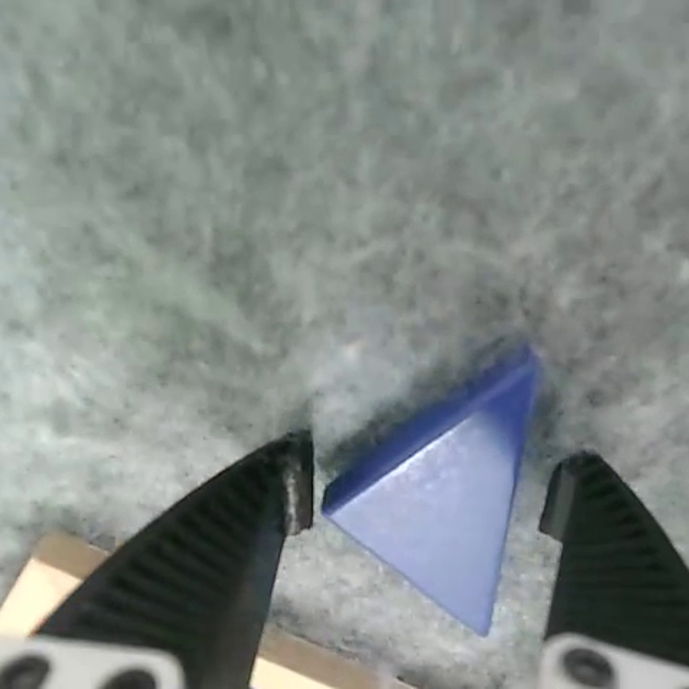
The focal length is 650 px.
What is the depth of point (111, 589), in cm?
8.5
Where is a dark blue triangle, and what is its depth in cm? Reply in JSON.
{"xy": [452, 524], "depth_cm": 12.2}
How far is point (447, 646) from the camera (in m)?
0.151
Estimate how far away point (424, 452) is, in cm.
11.4
